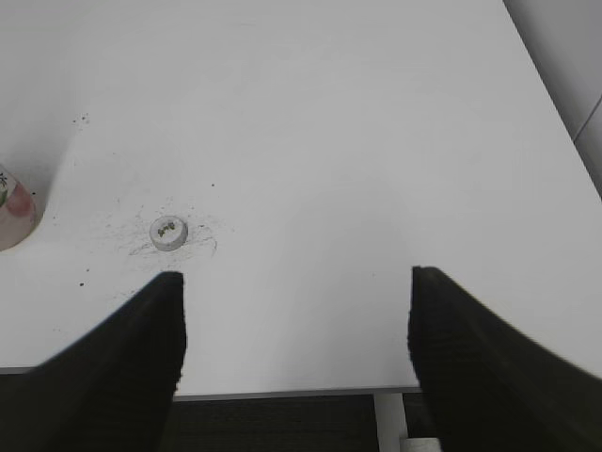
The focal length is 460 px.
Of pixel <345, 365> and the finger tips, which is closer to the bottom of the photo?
pixel <345, 365>
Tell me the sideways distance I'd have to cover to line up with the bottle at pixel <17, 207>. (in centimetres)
22.5 to the left
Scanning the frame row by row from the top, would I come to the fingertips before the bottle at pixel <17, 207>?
no
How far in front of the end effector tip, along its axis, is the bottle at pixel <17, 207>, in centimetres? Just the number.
25.2
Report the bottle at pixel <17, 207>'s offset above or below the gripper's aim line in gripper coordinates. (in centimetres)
8.3 down
